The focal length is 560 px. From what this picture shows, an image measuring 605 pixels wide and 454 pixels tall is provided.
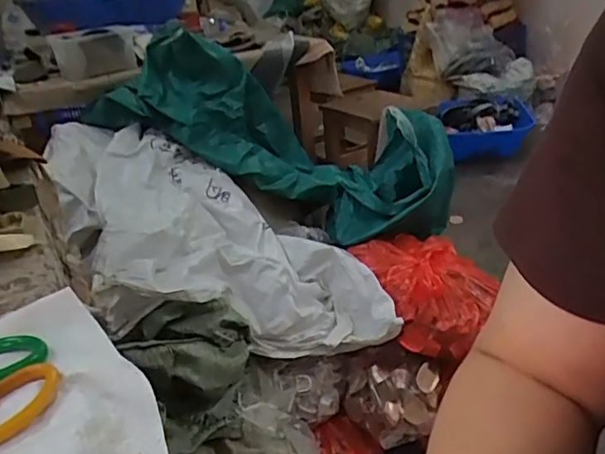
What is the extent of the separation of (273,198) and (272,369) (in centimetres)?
41.9

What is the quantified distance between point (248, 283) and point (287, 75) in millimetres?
825

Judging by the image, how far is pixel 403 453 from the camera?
1.13 m

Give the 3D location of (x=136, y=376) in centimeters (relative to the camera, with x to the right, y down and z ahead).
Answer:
(-11.7, 10.5, 39.4)

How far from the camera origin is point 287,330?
1046 millimetres

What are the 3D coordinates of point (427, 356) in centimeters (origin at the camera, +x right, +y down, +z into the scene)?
(24.1, 25.0, 108.1)

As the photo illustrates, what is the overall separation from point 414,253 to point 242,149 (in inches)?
18.55

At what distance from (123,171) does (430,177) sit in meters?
0.69

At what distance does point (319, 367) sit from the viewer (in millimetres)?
1107

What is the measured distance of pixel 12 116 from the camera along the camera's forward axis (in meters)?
1.26

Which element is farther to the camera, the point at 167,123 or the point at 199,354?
the point at 167,123

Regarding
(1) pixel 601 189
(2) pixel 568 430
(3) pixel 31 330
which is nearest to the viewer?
(1) pixel 601 189

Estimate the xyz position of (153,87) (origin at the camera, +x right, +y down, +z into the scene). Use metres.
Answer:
(-0.321, -0.302, 1.210)

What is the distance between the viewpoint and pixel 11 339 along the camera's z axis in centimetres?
41.4

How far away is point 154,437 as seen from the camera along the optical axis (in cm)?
36.7

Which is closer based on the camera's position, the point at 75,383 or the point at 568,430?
the point at 568,430

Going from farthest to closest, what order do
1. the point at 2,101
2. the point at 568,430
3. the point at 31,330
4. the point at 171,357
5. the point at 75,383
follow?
the point at 2,101
the point at 171,357
the point at 31,330
the point at 75,383
the point at 568,430

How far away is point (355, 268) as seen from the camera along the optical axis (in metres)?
1.10

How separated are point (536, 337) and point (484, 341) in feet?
0.15

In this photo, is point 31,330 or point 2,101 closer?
point 31,330

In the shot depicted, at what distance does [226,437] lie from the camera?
918 mm

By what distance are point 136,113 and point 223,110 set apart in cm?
19.6

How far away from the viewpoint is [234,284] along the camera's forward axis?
3.342 feet
